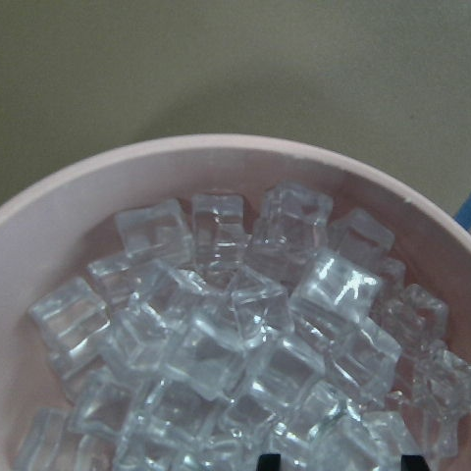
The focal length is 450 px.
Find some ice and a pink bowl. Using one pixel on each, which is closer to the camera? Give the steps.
Ice: pixel (154, 231), depth ≈ 17.3 cm
Pink bowl: pixel (53, 228), depth ≈ 14.5 cm
Comparison: 14.5 < 17.3
Answer: pink bowl
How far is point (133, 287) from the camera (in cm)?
17.6
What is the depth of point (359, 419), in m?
0.17
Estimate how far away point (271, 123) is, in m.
0.22
